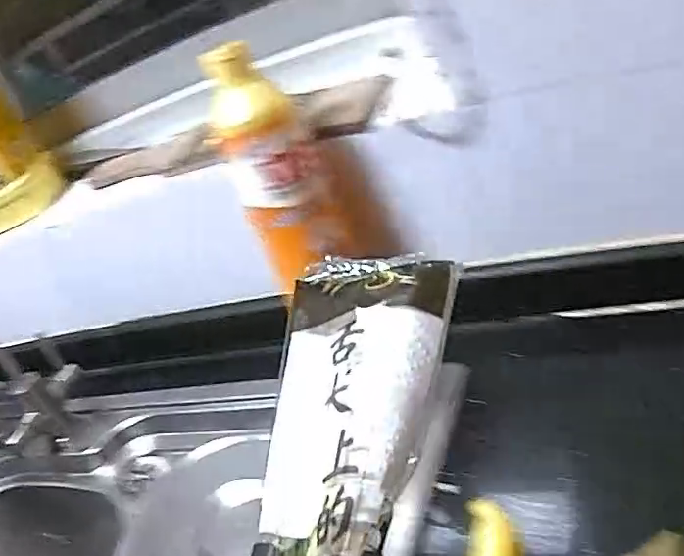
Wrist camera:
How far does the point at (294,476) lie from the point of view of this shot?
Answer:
14.6 cm
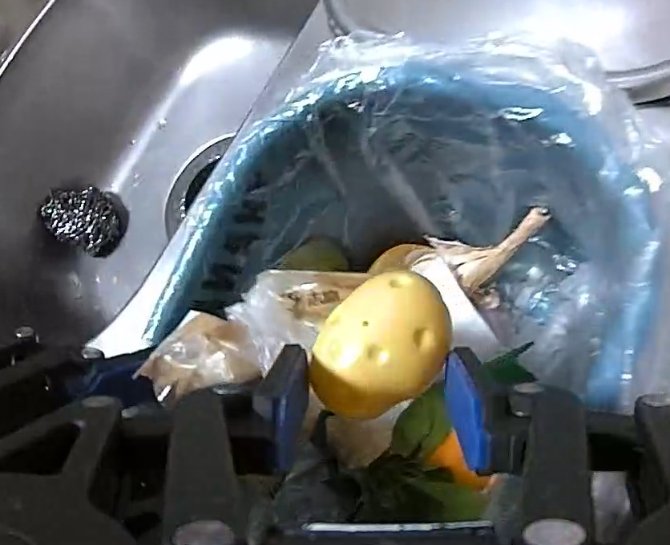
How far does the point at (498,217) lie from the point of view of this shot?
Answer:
26.9 cm
